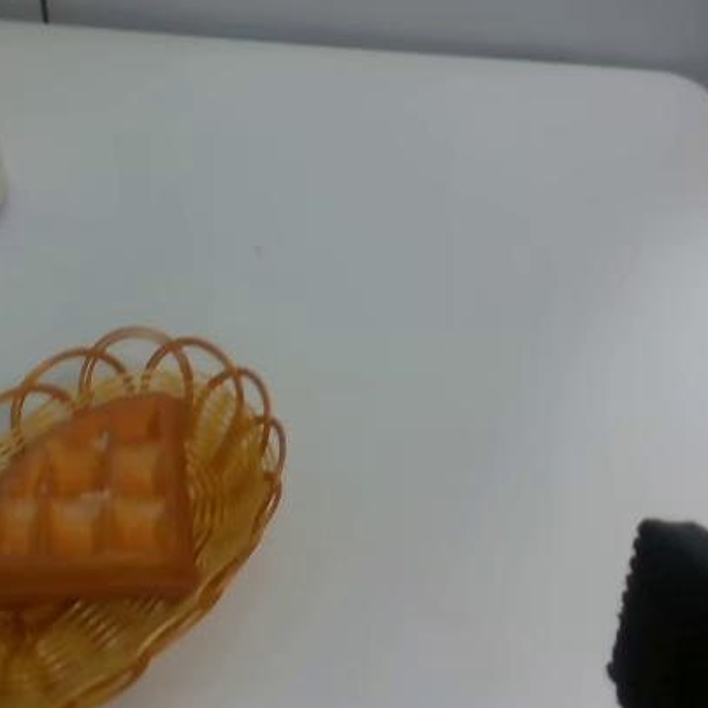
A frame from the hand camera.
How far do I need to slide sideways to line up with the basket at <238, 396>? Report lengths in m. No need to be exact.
right 0.02m
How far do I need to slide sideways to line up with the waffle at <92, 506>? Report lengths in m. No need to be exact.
left 0.03m
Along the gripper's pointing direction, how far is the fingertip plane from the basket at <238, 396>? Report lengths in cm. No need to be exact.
28cm
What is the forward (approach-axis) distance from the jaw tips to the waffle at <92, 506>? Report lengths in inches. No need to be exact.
9in
